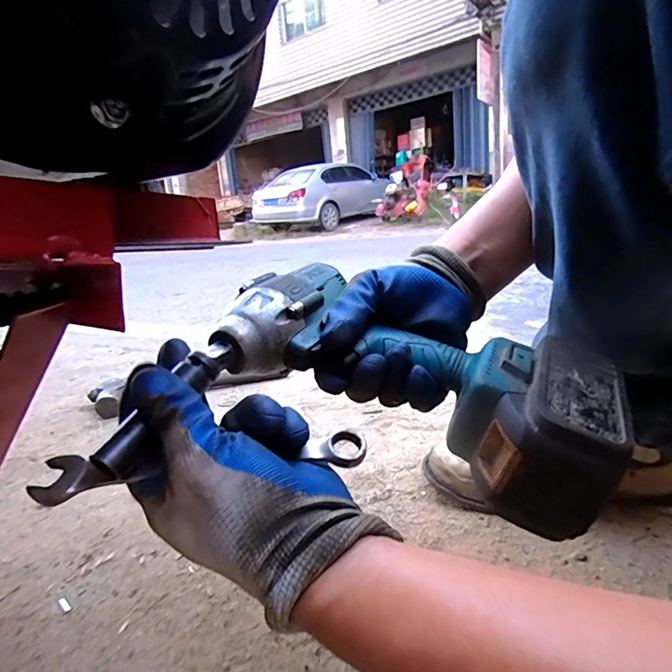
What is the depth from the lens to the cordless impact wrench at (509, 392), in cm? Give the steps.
Opposite edges: (256, 278), (615, 492)
Actual size parallel to the image plane ≈ 25.8 cm
Size in pixels = √((615 - 256)² + (492 - 278)²) = 418 px
Focal length ≈ 450 px
Distance from the camera = focal length · actual size / size in pixels = 450 · 25.8 / 418 = 27.8 cm
